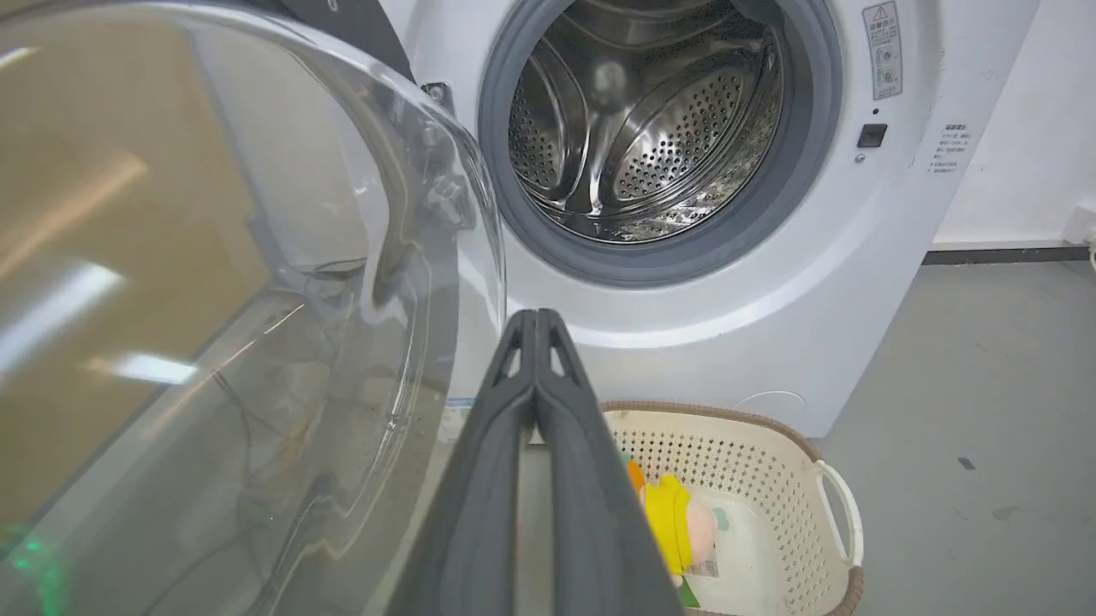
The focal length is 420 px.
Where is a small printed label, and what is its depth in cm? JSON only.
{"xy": [953, 144], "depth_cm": 37.5}
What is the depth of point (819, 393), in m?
0.578
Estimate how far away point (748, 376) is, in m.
0.564
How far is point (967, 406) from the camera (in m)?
0.699
